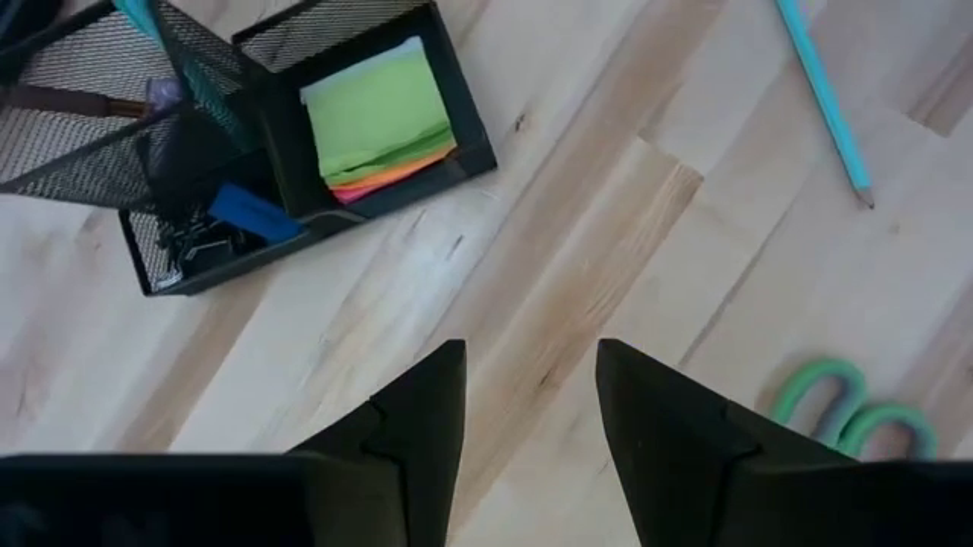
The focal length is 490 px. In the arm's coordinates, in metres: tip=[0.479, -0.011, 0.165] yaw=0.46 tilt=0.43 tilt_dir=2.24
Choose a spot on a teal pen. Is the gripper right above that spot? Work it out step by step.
Teal pen: at (823, 93)
Where the gripper would land: (537, 334)
Offset right in the image ≈ 0.151 m
Offset up in the image ≈ 0.127 m
Image right, in the arm's axes = (cos(yaw), sin(yaw)) = (cos(0.46), sin(0.46)) = (0.896, 0.444)
Image up, in the arm's axes = (-sin(yaw), cos(yaw)) = (-0.444, 0.896)
Move = offset right × image right + offset up × image up = 0.151 × (0.896, 0.444) + 0.127 × (-0.444, 0.896) = (0.079, 0.181) m
Target = tip + move = (0.479, -0.011) + (0.079, 0.181) = (0.558, 0.170) m
Distance to move = √(0.079² + 0.181²) = 0.197 m
Lined up (within 0.02 m)? 0.197 ≥ 0.02, so no
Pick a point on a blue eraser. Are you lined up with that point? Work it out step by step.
Blue eraser: at (256, 213)
Where the gripper would land: (537, 334)
Offset right in the image ≈ -0.160 m
Offset up in the image ≈ 0.068 m
Image right, in the arm's axes = (cos(yaw), sin(yaw)) = (cos(0.46), sin(0.46)) = (0.896, 0.444)
Image up, in the arm's axes = (-sin(yaw), cos(yaw)) = (-0.444, 0.896)
Move = offset right × image right + offset up × image up = -0.160 × (0.896, 0.444) + 0.068 × (-0.444, 0.896) = (-0.174, -0.010) m
Target = tip + move = (0.479, -0.011) + (-0.174, -0.010) = (0.305, -0.021) m
Distance to move = √((-0.174)² + (-0.010)²) = 0.174 m
Lined up (within 0.02 m)? 0.174 ≥ 0.02, so no
